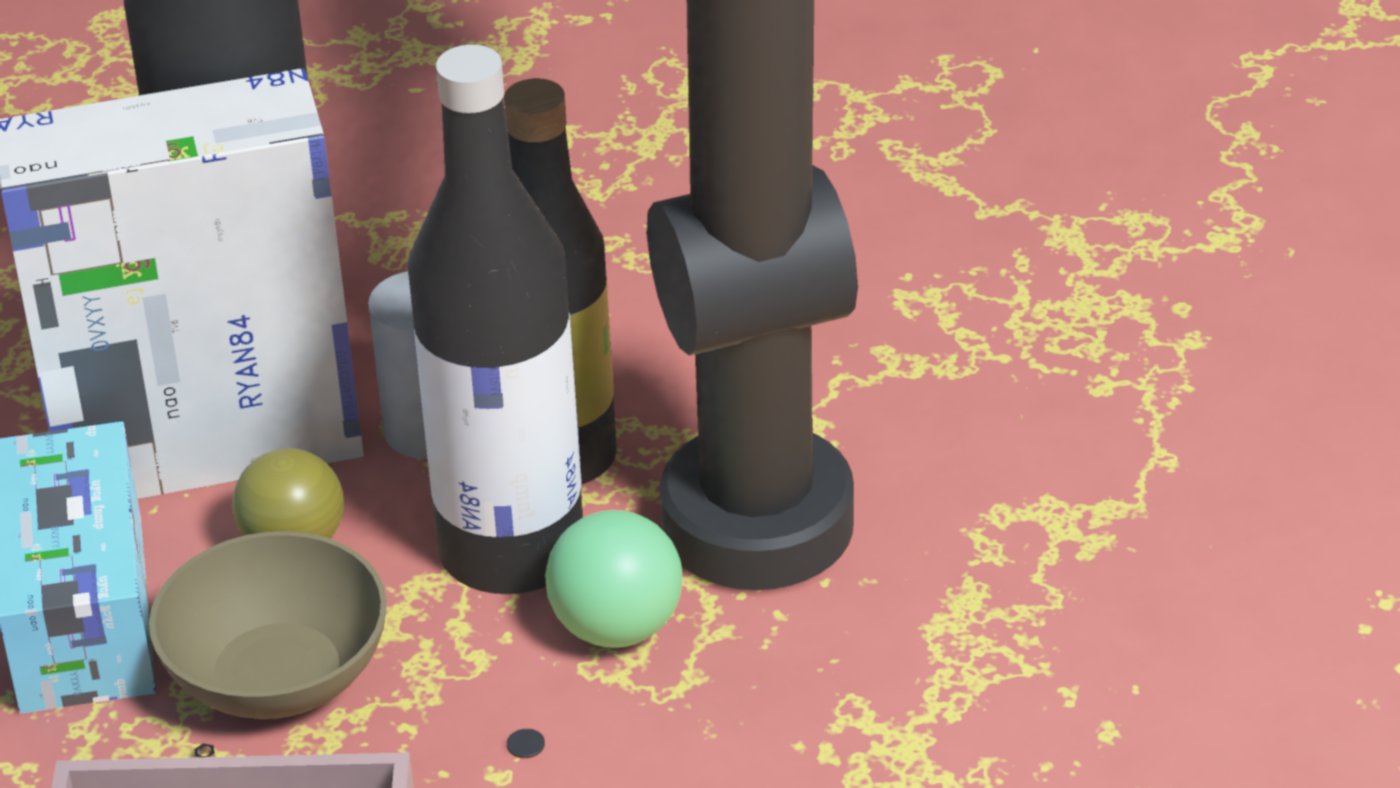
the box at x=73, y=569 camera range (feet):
5.5
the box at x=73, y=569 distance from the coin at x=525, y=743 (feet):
0.8
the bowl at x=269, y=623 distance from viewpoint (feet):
5.7
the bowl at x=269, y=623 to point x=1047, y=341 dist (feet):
1.5
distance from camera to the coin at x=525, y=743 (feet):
5.5
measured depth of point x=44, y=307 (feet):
5.7
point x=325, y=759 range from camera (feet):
5.3
